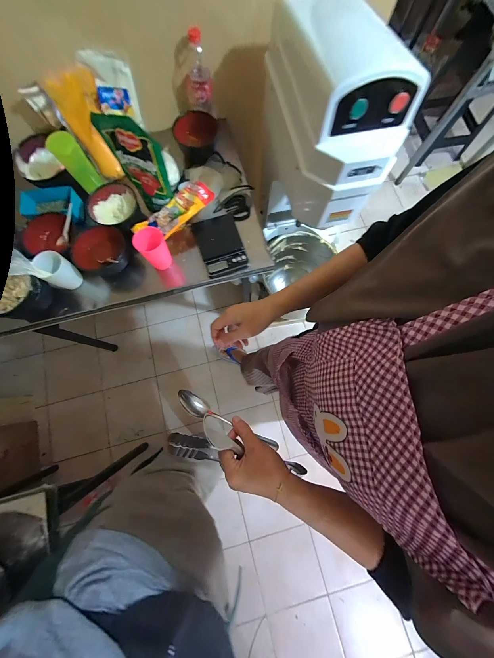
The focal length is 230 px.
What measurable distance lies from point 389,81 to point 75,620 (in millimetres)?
885

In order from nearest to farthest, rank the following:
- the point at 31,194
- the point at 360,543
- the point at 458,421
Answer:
1. the point at 458,421
2. the point at 360,543
3. the point at 31,194

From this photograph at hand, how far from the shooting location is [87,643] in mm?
234

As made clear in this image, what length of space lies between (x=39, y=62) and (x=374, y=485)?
53.52 inches

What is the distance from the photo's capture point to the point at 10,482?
1048 mm

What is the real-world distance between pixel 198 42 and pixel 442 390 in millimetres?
1014

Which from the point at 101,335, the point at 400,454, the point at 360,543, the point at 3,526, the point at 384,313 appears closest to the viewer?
the point at 400,454

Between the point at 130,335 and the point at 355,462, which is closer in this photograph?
the point at 355,462

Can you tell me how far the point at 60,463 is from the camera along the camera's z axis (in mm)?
1195

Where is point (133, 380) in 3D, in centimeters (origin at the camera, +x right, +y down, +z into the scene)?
(-64.9, 29.5, 131.1)

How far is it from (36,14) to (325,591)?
246.4cm

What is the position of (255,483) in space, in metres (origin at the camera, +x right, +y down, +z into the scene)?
(0.011, 0.201, 0.299)

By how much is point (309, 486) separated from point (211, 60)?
1.54m

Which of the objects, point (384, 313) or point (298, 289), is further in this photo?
point (298, 289)

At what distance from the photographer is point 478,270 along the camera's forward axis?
148mm

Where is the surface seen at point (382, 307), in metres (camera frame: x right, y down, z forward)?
(0.120, -0.019, 0.203)

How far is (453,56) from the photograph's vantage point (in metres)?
1.38

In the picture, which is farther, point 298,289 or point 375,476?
point 298,289

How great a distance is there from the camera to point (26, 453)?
1154 millimetres

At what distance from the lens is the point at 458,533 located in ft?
0.45

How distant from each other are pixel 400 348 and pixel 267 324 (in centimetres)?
21.8

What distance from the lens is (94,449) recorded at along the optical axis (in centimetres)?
138.2

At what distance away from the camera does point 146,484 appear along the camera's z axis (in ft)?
1.54
